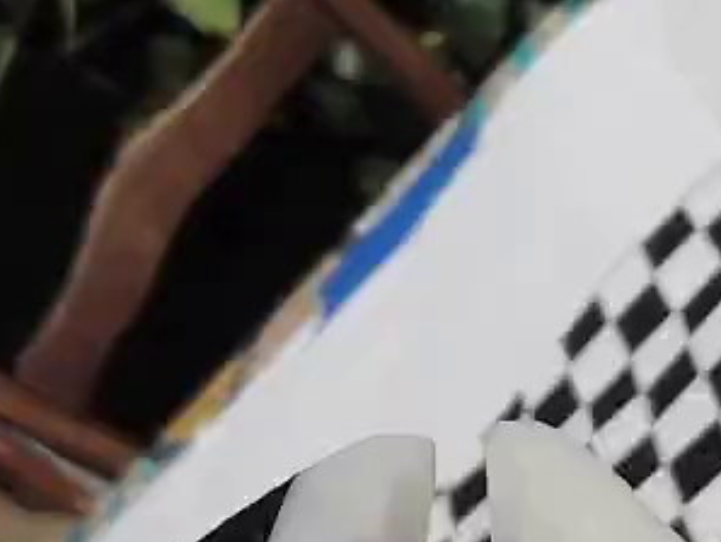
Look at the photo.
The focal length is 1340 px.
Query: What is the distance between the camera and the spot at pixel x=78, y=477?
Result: Its depth is about 133.1 centimetres.
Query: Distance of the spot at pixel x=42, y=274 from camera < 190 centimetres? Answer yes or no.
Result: yes
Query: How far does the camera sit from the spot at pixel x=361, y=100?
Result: Looks like 103.5 centimetres.
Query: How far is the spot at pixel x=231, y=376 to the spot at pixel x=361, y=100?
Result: Close to 39.7 centimetres.
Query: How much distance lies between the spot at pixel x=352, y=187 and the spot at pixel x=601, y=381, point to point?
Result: roughly 75.0 centimetres
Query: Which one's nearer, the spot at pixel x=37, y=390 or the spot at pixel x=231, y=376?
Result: The spot at pixel x=231, y=376 is closest.
